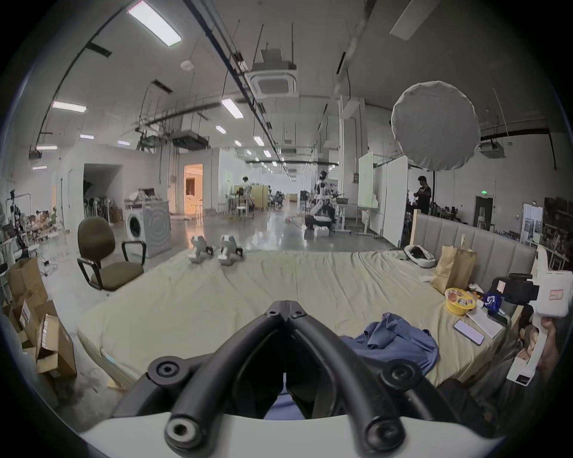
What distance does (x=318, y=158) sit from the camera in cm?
726.1

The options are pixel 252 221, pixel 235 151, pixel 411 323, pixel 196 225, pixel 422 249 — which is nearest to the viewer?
pixel 411 323

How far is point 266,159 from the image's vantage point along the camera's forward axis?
24.658 ft

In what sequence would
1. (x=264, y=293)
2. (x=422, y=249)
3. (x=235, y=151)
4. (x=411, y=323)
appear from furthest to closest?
(x=235, y=151) → (x=422, y=249) → (x=264, y=293) → (x=411, y=323)

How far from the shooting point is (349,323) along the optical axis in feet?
1.72

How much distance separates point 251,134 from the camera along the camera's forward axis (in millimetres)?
6951

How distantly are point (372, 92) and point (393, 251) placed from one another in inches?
256.08

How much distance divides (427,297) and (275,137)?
839.4cm

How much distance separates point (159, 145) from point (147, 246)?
632.3cm

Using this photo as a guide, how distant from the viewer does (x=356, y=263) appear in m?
1.07

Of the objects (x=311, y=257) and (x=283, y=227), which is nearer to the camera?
(x=311, y=257)

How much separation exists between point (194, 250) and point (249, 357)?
44.71 inches

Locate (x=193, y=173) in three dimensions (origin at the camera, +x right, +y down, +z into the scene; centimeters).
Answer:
(-419.2, -253.9, 668.4)

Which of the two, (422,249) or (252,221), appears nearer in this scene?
(422,249)

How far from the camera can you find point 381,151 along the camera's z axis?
602.0 cm

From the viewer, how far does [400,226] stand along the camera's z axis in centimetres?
271.0

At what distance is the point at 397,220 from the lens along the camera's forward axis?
283.6 centimetres

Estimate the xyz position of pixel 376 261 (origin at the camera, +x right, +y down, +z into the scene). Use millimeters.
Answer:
(641, 224, 1093)

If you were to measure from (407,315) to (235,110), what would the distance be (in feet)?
17.95

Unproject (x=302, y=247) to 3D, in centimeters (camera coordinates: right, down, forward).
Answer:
(28.3, 33.0, 304.4)

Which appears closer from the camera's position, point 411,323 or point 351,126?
point 411,323

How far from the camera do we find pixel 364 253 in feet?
4.14

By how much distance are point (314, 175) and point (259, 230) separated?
4284 millimetres
